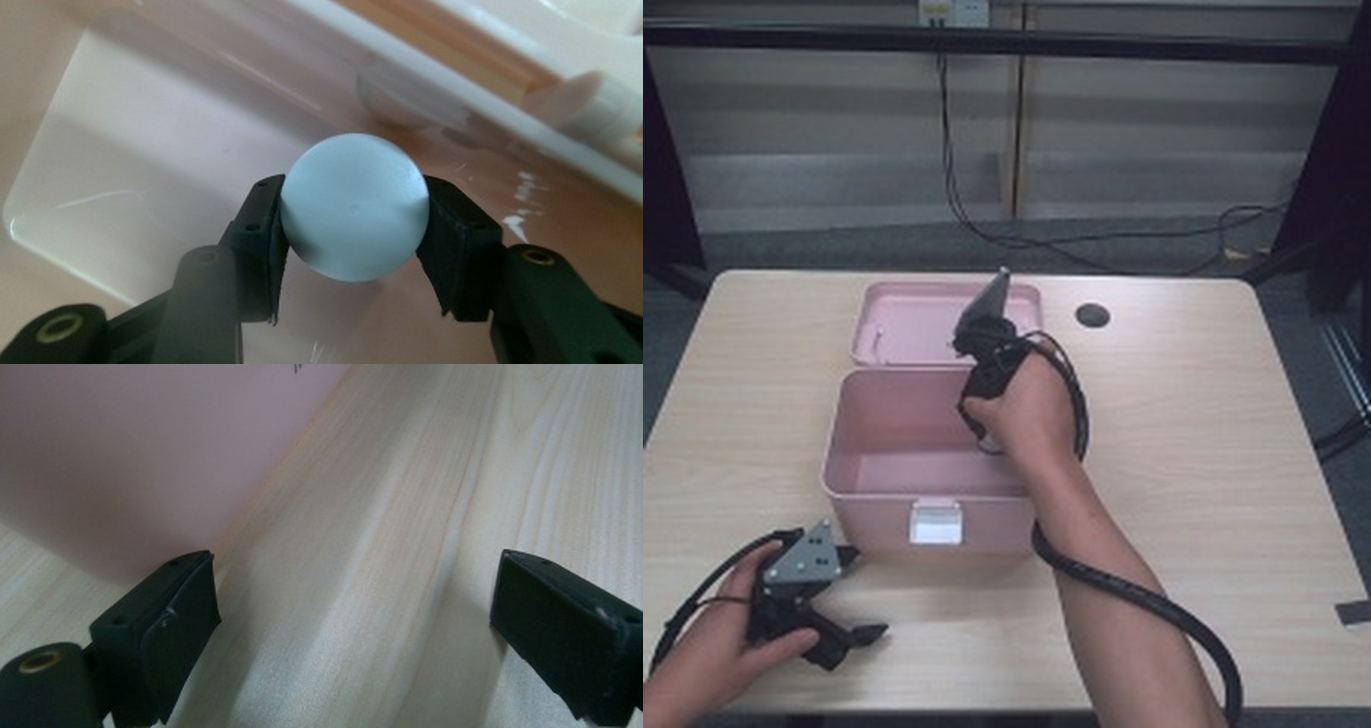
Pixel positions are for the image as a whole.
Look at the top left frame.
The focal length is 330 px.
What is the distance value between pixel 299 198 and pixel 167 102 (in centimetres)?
12.3

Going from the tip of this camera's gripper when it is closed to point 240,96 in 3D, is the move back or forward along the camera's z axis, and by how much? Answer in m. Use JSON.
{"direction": "forward", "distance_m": 0.059}

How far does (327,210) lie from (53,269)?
0.594 ft

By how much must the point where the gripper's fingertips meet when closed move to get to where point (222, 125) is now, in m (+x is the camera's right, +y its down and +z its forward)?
(-0.061, -0.036, 0.061)

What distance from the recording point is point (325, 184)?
8.7 centimetres

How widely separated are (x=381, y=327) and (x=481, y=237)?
13.7cm

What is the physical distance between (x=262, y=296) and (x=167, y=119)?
0.443ft

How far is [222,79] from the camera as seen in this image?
17.1 centimetres

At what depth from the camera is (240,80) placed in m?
0.170

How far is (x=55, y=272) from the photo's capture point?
180 millimetres

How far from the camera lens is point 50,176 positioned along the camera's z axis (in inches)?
7.01

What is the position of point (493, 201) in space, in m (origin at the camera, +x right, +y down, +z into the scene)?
(0.093, 0.010, 0.177)

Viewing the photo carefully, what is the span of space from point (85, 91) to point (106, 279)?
4.07 inches

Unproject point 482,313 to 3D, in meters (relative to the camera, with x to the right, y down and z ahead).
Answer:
(0.036, 0.030, 0.074)

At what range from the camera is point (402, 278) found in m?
0.183

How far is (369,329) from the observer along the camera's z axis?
18.7 centimetres

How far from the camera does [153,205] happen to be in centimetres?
17.9

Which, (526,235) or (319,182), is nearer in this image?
(319,182)

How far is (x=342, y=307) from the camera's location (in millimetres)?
185

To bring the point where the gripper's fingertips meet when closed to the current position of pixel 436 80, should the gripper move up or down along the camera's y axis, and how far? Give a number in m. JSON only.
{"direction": "up", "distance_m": 0.021}

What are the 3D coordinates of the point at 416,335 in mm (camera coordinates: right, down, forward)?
(54, 88, 187)

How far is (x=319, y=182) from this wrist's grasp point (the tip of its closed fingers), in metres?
0.028

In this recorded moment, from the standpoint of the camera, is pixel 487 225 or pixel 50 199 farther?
pixel 50 199

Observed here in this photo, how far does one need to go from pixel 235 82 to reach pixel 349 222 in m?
0.117
